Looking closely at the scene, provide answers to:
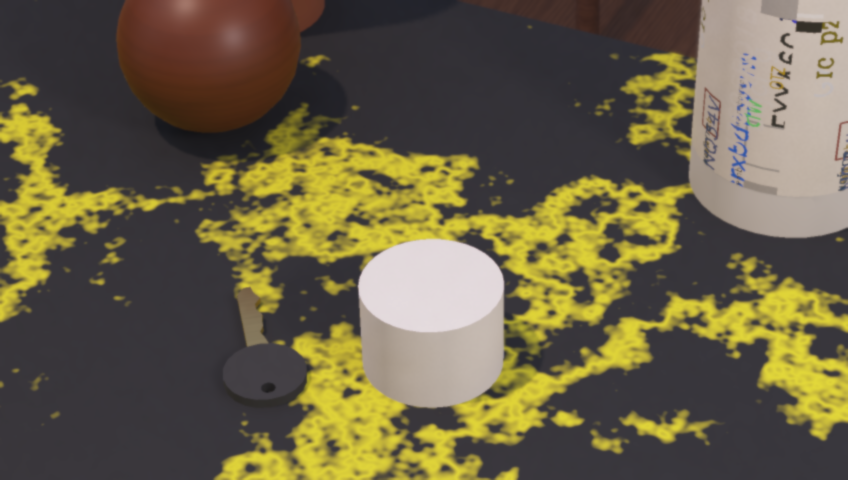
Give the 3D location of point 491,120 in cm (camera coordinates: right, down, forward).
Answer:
(2.1, -3.8, 62.9)

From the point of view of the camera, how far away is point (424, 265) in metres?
0.531

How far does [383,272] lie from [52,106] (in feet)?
0.539

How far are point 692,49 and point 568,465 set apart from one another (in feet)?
6.257

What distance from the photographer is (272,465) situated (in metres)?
0.510

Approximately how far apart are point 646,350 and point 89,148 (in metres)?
0.193

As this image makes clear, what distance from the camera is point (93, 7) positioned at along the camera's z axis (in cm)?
68.7

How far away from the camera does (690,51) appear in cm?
236.9

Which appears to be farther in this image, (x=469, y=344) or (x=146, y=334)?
(x=146, y=334)

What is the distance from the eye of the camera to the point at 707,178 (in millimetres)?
585

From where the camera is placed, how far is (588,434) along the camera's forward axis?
1.695 feet

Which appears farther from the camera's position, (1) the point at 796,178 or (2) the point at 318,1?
(2) the point at 318,1

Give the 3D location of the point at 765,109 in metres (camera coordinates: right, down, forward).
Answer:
(0.095, -0.036, 0.554)

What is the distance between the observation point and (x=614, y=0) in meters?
2.462

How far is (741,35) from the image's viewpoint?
0.546 metres

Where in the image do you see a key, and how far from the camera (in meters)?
(262, 363), 0.536 meters

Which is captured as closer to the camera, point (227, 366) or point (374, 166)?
point (227, 366)

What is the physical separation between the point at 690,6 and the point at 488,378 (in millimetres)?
1971
